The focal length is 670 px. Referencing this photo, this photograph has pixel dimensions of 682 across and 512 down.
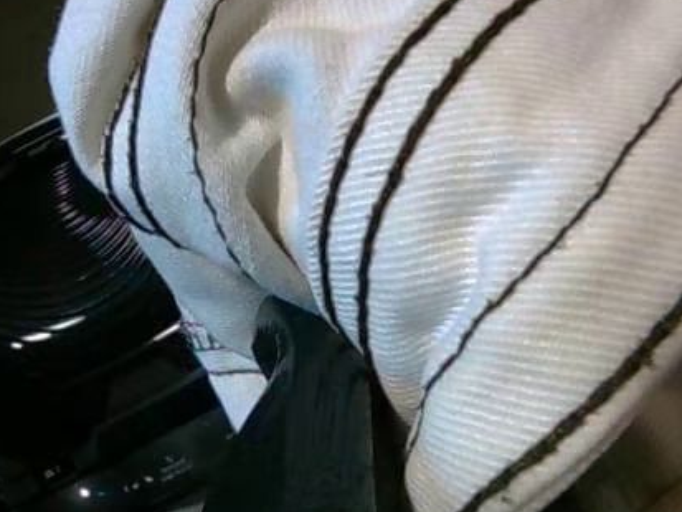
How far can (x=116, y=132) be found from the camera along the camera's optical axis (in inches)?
3.13

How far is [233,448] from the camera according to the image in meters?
0.067

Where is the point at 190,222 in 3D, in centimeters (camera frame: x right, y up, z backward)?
(-1.8, 0.4, -7.9)

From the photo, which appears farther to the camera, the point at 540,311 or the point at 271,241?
the point at 271,241

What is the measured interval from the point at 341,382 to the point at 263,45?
0.035 meters

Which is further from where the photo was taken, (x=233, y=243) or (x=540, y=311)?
(x=233, y=243)

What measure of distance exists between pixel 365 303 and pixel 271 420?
0.59 inches

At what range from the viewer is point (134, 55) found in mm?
78

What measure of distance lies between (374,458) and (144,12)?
5.6cm

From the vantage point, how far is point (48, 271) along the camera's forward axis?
0.802 meters

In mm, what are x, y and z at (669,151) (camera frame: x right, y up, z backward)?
(27, 9, -54)

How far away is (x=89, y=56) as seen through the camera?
3.04 inches

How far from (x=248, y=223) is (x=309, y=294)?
0.011 metres

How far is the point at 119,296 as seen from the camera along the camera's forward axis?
79.8 cm

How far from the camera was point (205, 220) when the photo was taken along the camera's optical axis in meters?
0.077

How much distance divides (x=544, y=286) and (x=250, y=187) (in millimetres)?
34

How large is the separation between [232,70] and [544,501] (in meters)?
0.052

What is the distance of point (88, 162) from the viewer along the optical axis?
0.274 feet

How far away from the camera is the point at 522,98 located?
0.184ft

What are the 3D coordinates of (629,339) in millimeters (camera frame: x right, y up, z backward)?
(23, -7, -52)

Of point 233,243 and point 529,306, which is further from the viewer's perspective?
point 233,243
